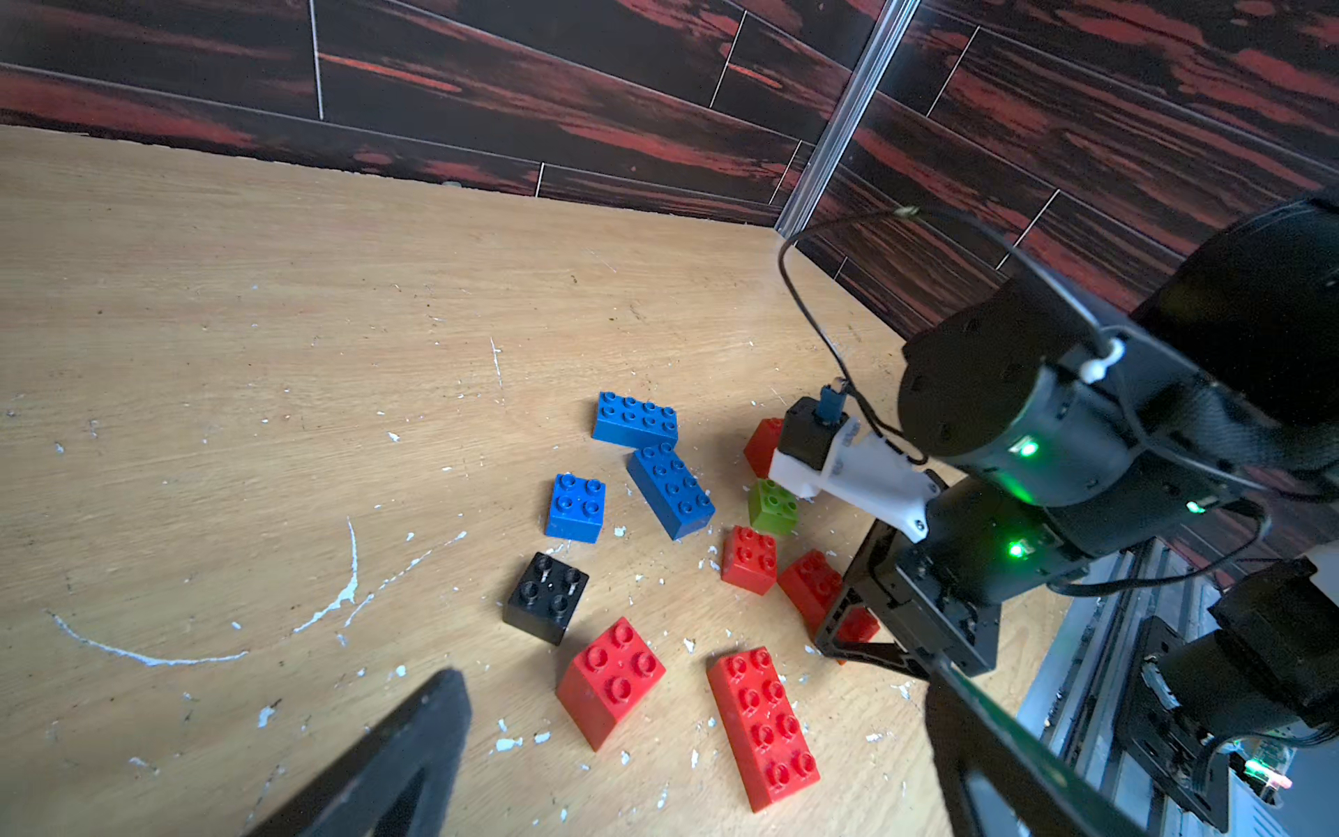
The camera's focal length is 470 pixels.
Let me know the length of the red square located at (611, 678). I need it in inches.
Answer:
I make the red square located at (611, 678) about 1.9 in.
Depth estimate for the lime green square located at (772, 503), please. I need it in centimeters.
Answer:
It's roughly 34.1 cm from the lens.
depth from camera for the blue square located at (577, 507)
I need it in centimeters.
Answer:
Roughly 27.9 cm from the viewpoint.
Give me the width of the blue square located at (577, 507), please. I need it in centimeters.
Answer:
Around 3.2 cm, I'd say.
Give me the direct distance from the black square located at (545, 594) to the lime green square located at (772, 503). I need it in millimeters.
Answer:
About 173 mm apart.
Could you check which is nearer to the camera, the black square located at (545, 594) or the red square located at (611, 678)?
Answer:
Closer: the red square
